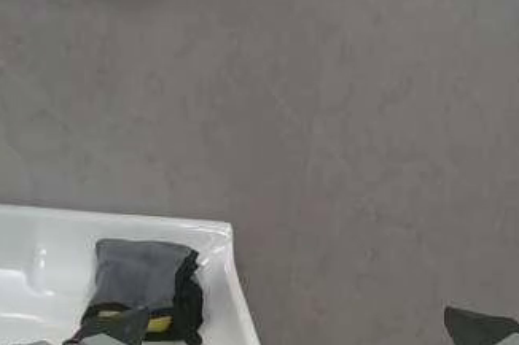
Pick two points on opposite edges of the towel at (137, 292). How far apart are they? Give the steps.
Real span ≈ 10.4 cm
Endpoints: (92, 290), (202, 297)
Apparent span = √((202 - 92)² + (297 - 290)²) = 110 px
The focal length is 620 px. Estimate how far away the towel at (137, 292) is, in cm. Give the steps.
Distance = focal length · real span / apparent span = 620 · 10.4 / 110 = 58.6 cm
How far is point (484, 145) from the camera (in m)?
0.792
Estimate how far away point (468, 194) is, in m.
0.805
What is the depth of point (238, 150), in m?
0.738
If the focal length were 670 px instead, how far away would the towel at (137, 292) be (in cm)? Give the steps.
Distance = focal length · real span / apparent span = 670 · 10.4 / 110 = 63.3 cm
